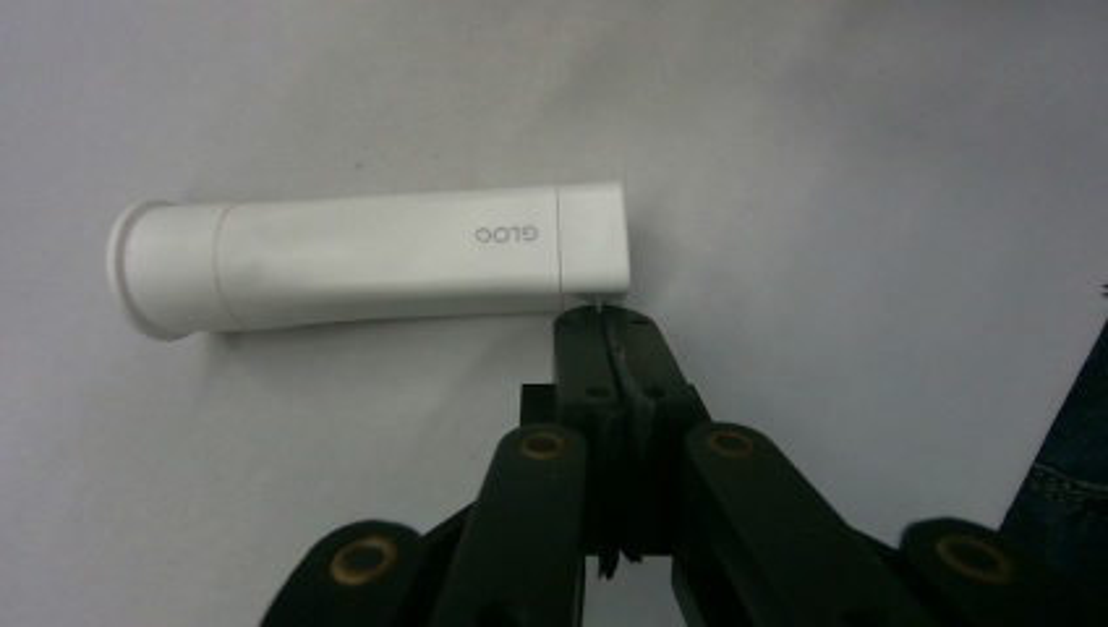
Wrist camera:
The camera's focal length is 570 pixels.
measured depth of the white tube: 3.8 inches
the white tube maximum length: 3.5 inches
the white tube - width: 0.9 inches
